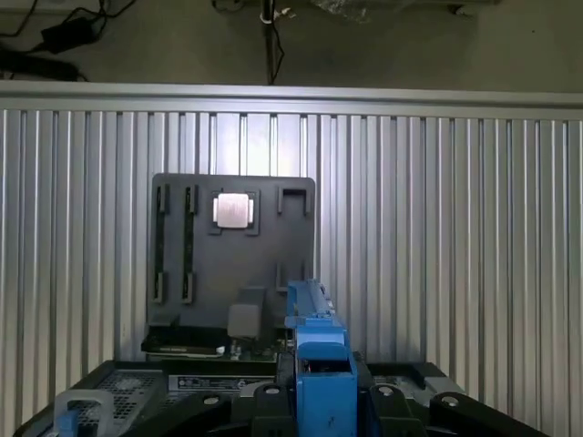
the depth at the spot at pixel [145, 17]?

130.2 cm

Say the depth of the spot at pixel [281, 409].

9.1 cm

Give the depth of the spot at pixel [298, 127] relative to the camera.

46.9 cm

